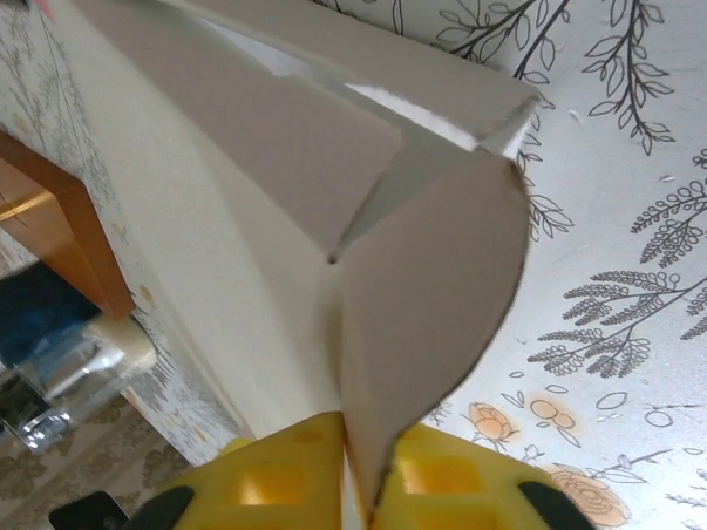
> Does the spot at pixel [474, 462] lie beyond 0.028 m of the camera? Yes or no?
Yes
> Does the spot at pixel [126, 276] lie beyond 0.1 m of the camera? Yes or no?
Yes
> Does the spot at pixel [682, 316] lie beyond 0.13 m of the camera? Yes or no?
No
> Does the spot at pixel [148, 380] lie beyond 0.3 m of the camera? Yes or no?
Yes
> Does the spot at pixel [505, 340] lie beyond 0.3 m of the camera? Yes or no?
No
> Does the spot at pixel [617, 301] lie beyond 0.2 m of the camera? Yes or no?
No
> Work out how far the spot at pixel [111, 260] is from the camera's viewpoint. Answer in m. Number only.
0.322
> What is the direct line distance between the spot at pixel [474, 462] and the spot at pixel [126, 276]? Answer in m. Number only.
0.321
